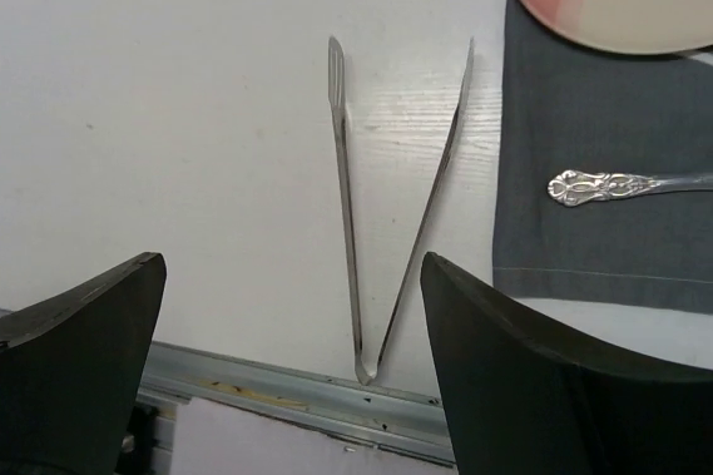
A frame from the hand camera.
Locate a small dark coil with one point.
no small dark coil in this image

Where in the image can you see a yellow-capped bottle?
not in frame

